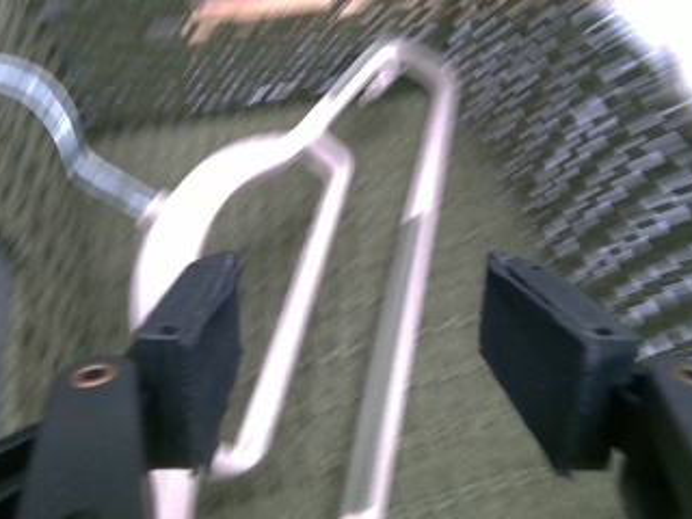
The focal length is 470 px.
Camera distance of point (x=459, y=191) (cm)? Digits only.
29.5

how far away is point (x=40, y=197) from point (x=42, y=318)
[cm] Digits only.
5.5

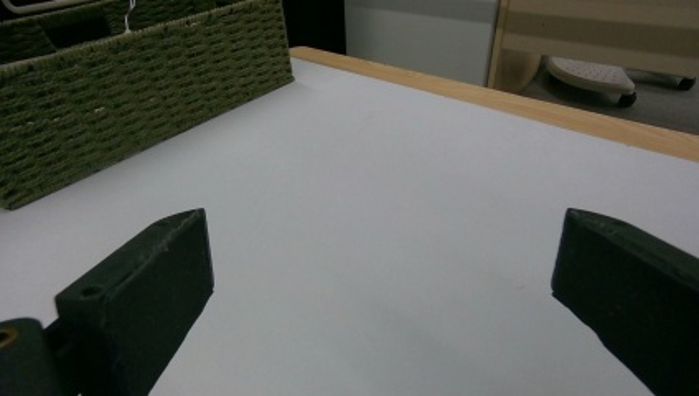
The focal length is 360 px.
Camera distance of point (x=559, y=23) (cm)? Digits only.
121.8

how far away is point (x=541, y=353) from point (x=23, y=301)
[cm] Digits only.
35.4

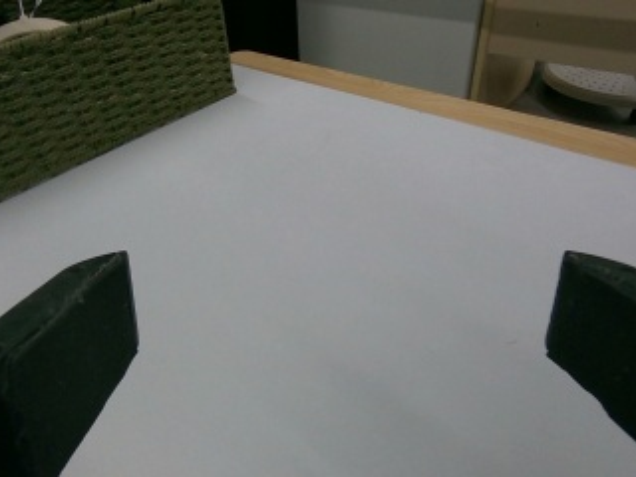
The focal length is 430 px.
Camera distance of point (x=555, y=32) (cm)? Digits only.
125.3

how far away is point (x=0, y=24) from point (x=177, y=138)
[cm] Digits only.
30.9

